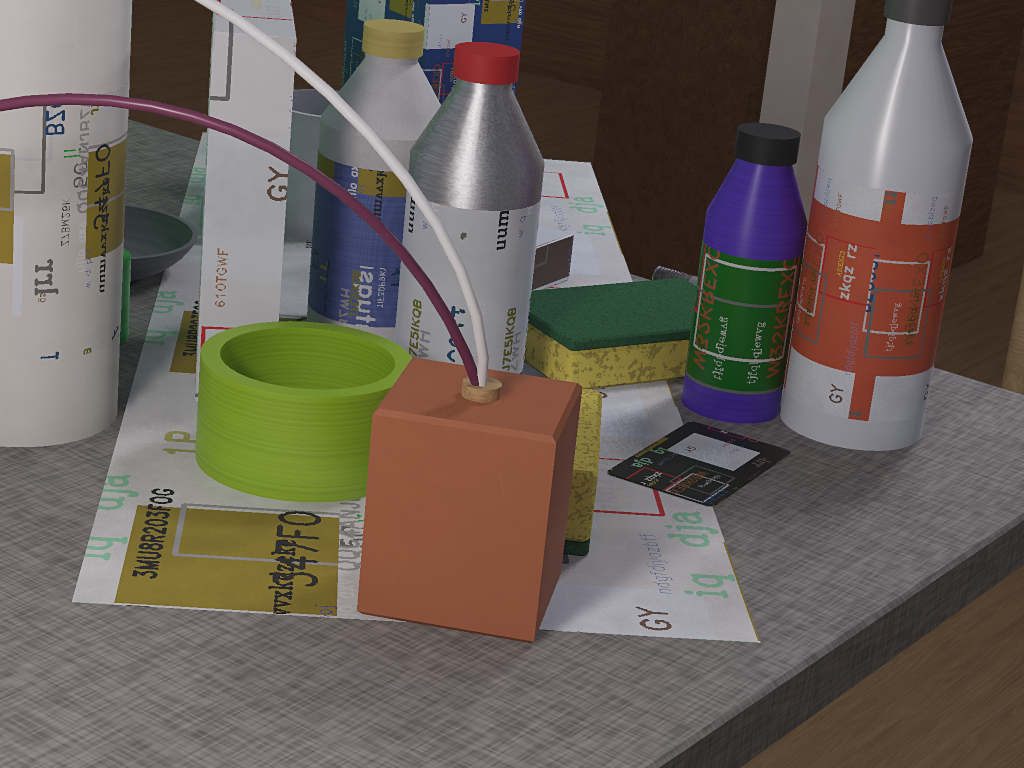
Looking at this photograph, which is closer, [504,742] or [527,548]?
[504,742]

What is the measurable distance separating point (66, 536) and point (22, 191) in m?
0.15

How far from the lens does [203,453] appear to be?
3.106ft

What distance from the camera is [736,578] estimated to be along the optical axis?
0.90 metres

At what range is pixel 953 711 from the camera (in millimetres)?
2264

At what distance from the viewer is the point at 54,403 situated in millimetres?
953

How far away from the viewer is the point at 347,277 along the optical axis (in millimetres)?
1092

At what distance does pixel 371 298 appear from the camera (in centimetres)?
109.3

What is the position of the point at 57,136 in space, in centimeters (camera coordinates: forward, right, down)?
(91.1, -18.8, -10.2)

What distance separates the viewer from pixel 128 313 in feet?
3.56

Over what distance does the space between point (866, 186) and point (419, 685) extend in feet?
1.16

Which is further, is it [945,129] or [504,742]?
[945,129]

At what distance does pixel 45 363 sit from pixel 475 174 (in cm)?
21.0

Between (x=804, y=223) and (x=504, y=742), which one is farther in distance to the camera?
(x=804, y=223)

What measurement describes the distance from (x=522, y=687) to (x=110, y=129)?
308mm

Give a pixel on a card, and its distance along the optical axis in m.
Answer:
(699,463), 1.010 m

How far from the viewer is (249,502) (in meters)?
0.92

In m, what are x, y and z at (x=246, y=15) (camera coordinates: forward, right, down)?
(0.999, -0.120, -0.167)
